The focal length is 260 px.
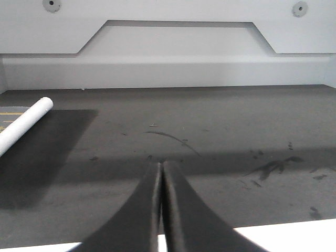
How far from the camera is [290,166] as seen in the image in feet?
1.545

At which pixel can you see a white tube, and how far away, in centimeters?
(23, 123), 56.9 centimeters

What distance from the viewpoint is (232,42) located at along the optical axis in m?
0.972

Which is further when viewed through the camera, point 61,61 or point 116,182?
point 61,61

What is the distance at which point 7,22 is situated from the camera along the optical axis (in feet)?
2.752

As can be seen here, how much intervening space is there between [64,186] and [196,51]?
2.357 ft

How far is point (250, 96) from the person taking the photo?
907mm

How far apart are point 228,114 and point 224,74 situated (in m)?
0.342

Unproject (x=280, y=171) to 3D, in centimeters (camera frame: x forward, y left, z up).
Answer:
(45.3, -20.4, -10.0)

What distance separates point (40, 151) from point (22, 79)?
53.3 centimetres

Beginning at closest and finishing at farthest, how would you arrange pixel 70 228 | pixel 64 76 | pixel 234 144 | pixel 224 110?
pixel 70 228, pixel 234 144, pixel 224 110, pixel 64 76

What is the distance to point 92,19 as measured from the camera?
0.869 m

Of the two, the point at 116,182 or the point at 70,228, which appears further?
the point at 116,182

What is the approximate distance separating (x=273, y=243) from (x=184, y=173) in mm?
186

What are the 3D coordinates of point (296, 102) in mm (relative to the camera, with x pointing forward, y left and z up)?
(847, -434, 39)

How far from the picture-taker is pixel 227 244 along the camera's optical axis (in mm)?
60

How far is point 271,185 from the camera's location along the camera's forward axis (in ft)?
1.367

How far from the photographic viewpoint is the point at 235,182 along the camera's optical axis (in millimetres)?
422
